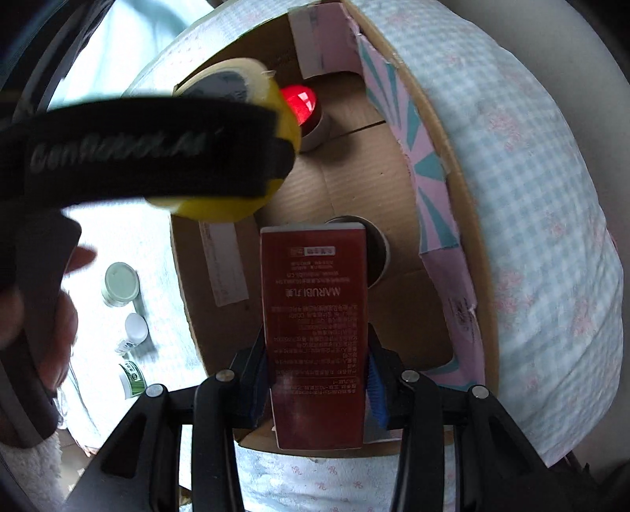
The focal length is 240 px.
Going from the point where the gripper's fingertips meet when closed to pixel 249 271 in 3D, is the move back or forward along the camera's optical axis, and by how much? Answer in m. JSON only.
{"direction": "forward", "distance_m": 0.061}

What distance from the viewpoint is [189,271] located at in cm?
14.5

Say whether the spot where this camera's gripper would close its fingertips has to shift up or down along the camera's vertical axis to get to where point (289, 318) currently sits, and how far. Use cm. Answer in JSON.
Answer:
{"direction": "up", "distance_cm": 1.9}

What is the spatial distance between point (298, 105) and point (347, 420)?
213 millimetres

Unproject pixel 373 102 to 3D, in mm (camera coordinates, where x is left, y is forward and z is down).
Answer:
(-51, 170, -146)

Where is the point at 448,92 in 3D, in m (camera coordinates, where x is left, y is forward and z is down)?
(-0.129, 0.158, -0.170)

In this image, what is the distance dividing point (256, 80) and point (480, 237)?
121mm

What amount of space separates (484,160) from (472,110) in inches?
2.10

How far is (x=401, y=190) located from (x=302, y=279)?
137 mm

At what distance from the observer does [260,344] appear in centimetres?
9.1

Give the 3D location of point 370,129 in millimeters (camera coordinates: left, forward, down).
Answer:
(-50, 185, -125)

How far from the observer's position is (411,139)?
0.124 meters

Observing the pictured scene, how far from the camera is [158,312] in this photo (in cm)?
29.7

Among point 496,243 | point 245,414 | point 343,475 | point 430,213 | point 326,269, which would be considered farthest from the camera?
point 343,475

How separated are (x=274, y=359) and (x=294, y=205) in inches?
6.12

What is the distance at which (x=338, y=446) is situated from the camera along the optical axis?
8.8 centimetres

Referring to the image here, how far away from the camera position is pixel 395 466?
0.595 ft

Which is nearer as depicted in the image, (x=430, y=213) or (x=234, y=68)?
(x=234, y=68)

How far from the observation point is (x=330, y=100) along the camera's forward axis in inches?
7.59

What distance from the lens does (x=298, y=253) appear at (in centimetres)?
8.7

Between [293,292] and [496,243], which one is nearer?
[293,292]

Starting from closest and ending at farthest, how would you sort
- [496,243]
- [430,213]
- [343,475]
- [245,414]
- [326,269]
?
1. [245,414]
2. [326,269]
3. [430,213]
4. [496,243]
5. [343,475]

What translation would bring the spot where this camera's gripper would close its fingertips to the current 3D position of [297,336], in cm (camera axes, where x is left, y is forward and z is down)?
(0.8, -4.1, -1.1)

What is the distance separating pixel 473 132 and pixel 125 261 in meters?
0.513

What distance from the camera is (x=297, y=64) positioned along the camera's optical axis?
0.165m

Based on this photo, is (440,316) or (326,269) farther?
(440,316)

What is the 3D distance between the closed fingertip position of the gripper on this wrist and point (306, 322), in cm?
4.5
